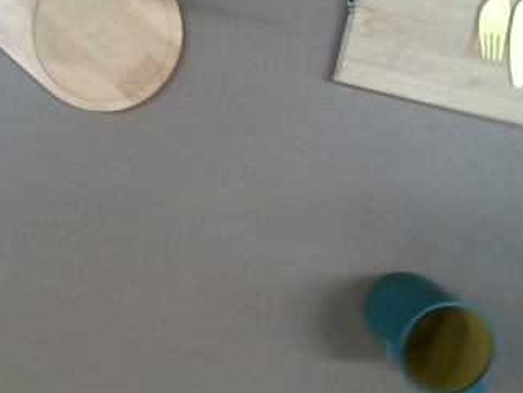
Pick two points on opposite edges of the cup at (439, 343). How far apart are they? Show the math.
Physical span: about 11.9 cm
Opposite edges: (366, 298), (486, 373)
Span in pixels = sqrt((486 - 366)^2 + (373 - 298)^2) = 142 px
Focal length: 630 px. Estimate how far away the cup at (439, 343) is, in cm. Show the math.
Depth = focal length * physical span / span in pixels = 630 * 11.9 / 142 = 52.8 cm
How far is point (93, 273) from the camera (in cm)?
58.5
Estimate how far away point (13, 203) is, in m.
0.573
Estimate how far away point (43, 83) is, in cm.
54.9
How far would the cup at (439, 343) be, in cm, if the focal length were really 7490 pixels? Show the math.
Depth = focal length * physical span / span in pixels = 7490 * 11.9 / 142 = 627.7 cm
